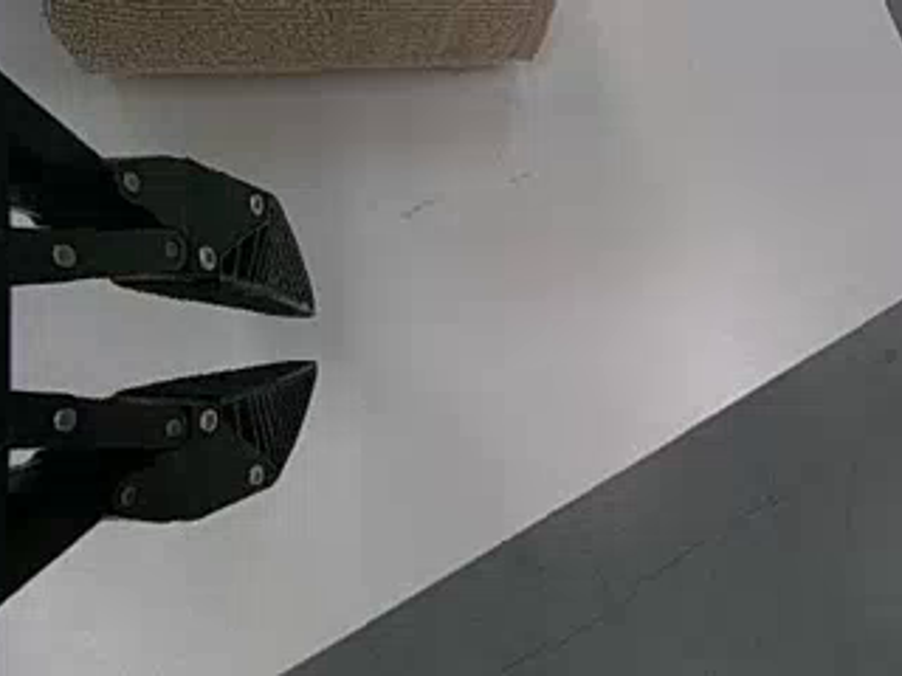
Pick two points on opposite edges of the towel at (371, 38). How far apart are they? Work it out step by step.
Actual size: about 16.9 cm
Opposite edges: (60, 38), (542, 38)
Size in pixels = 542 - 60 = 482 px
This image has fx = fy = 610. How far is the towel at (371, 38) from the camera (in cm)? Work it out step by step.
Depth = focal length * actual size / size in pixels = 610 * 16.9 / 482 = 21.4 cm
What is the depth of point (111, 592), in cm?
20.2
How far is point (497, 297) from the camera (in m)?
0.260
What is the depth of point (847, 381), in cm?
137.4
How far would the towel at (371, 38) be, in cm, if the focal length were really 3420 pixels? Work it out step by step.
Depth = focal length * actual size / size in pixels = 3420 * 16.9 / 482 = 119.9 cm
